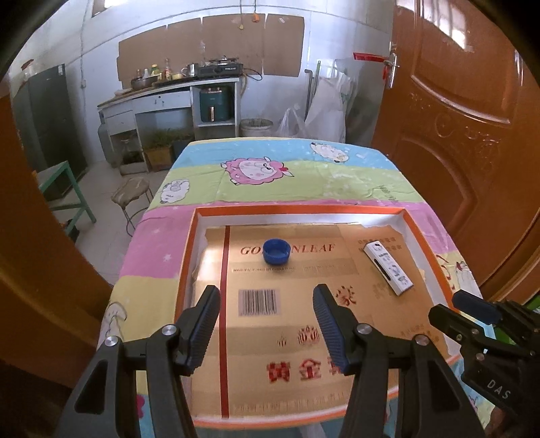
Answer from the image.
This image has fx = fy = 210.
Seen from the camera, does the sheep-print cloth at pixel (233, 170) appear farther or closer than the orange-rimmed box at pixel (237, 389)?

Farther.

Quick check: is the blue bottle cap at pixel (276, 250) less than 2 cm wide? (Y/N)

N.

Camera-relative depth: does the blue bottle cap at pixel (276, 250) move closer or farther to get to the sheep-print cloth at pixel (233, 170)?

Farther.

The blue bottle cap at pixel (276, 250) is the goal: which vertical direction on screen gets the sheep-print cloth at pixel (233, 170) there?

Down.

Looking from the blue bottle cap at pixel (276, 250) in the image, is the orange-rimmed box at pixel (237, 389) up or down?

Down.

